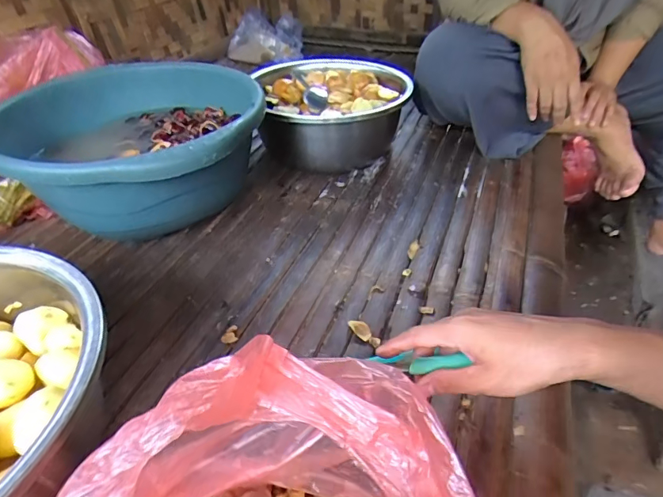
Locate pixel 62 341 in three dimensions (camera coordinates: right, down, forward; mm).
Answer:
(-218, 76, 379)

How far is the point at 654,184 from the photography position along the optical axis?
0.970 metres

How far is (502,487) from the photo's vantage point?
13.50 inches

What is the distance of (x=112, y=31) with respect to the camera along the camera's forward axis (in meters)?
0.941

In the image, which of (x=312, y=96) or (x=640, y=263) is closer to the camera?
(x=312, y=96)

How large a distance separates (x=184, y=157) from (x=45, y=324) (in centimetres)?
21.3

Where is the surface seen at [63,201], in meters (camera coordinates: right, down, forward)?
(-0.304, -0.054, 0.528)

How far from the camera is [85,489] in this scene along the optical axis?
0.201 m

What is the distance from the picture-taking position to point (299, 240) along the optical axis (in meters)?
0.619

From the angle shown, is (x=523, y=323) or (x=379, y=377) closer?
(x=379, y=377)

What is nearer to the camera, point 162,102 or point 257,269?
point 257,269

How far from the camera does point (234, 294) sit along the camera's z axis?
0.537 meters

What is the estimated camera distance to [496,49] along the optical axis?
0.703 metres

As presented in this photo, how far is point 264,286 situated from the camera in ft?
1.784

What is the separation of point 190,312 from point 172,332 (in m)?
0.032

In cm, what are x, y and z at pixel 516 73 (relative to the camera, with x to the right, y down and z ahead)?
(31.7, -29.9, 74.7)

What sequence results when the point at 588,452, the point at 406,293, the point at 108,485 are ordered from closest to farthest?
the point at 108,485 → the point at 406,293 → the point at 588,452

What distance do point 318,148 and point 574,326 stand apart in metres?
0.481

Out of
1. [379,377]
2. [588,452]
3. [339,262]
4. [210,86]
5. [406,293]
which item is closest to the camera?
[379,377]

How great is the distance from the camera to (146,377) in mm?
460

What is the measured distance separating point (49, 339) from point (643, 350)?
1.500 ft

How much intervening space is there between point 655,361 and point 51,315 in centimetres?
47.6

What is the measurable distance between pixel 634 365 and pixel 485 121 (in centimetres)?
54.7
